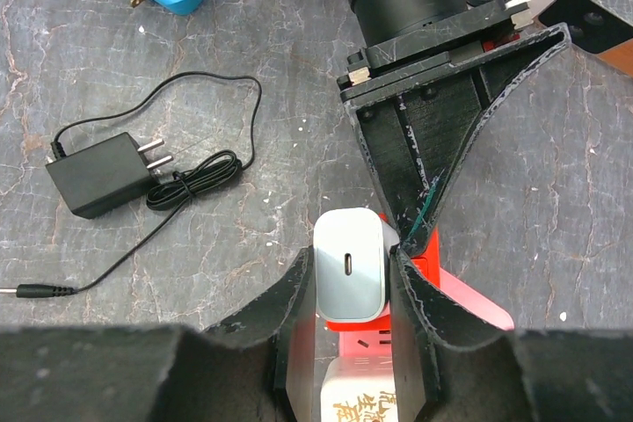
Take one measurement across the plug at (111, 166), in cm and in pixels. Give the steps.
Real span ≈ 3.9 cm
Edge pixels: (100, 142), (127, 201)
Span in the image = √((127 - 100)² + (201 - 142)²) = 65 px
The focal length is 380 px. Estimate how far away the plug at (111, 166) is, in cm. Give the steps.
Distance from the camera = focal length × real span / span in the image = 380 × 3.9 / 65 = 22.8 cm
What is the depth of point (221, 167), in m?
0.258
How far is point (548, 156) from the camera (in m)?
0.342
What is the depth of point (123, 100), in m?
0.260
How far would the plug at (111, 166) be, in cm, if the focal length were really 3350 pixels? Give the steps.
Distance from the camera = focal length × real span / span in the image = 3350 × 3.9 / 65 = 201.0 cm
